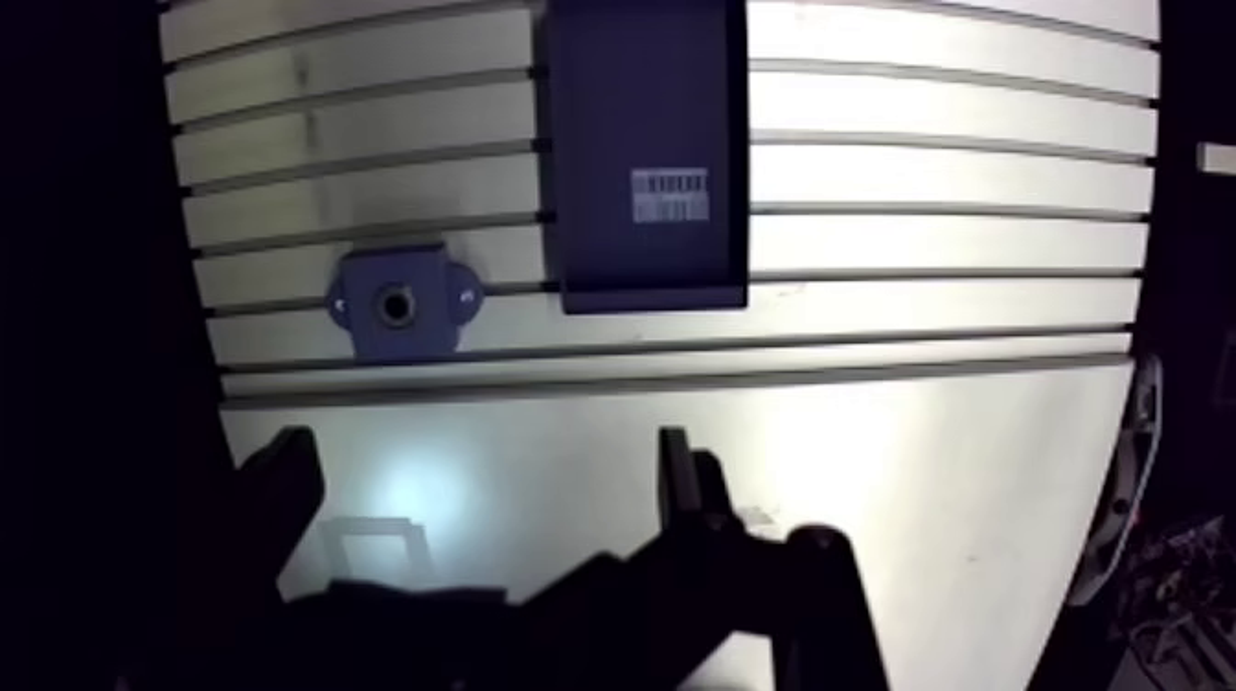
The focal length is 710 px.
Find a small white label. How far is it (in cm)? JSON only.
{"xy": [666, 188], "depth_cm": 46.3}
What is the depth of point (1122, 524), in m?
0.552
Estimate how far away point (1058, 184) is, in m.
0.459
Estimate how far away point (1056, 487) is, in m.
0.551
